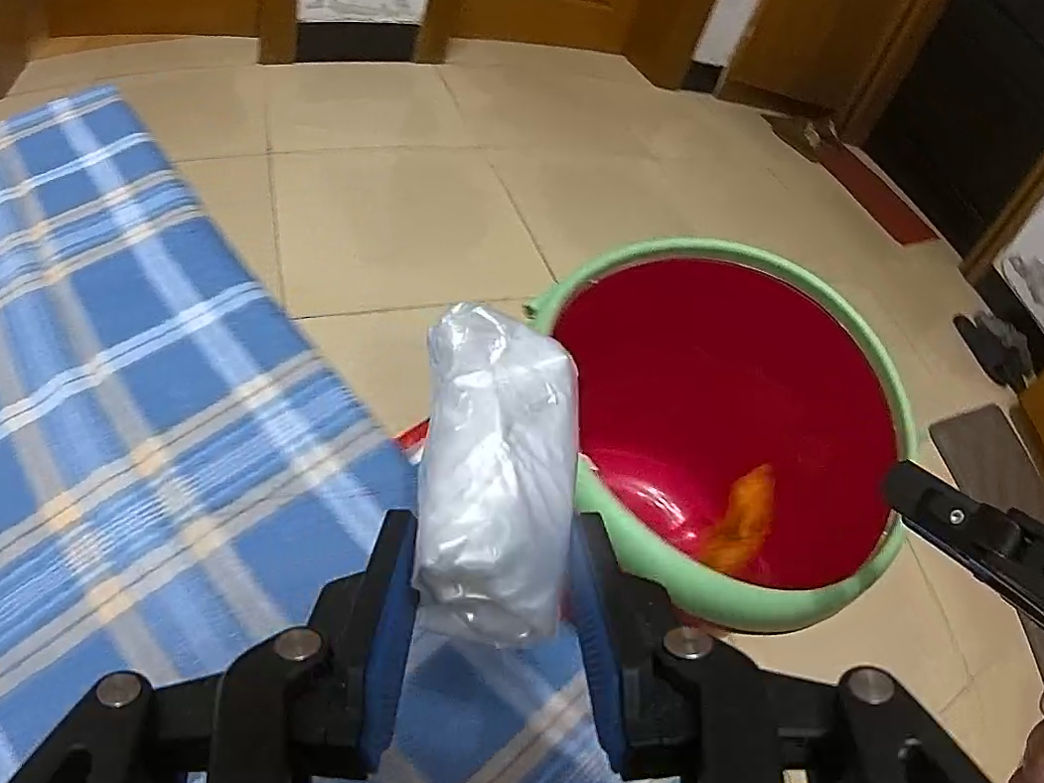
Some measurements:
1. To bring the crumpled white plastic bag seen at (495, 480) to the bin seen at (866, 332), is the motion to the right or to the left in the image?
Right
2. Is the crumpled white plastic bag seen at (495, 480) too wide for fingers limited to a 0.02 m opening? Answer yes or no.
Yes
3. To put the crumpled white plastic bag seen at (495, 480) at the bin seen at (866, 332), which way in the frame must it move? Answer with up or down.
Up
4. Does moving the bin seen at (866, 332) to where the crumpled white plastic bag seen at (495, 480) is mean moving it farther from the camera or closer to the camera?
Closer
